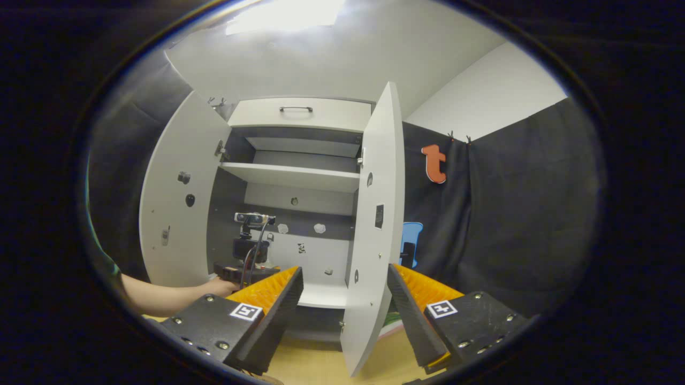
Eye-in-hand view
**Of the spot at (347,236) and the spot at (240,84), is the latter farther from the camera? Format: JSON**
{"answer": true}

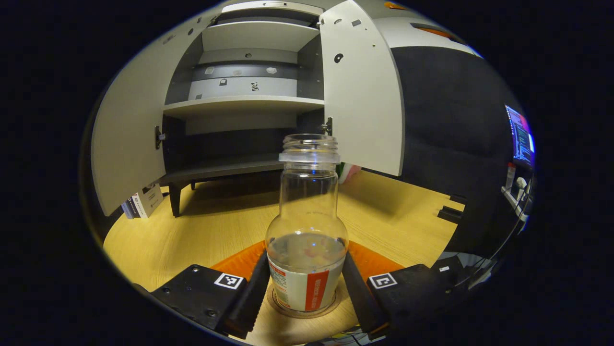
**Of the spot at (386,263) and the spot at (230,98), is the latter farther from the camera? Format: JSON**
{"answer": true}

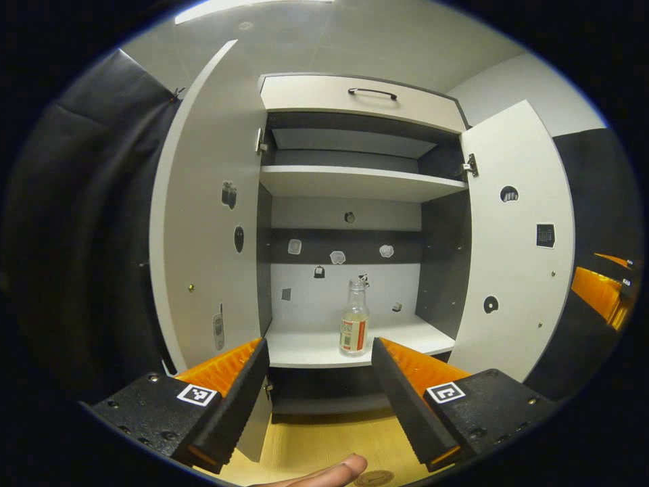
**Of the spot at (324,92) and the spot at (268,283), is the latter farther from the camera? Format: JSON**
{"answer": true}

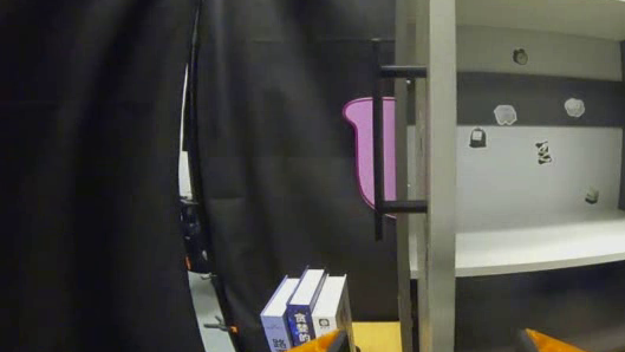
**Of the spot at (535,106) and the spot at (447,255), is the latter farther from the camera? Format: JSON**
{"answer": false}

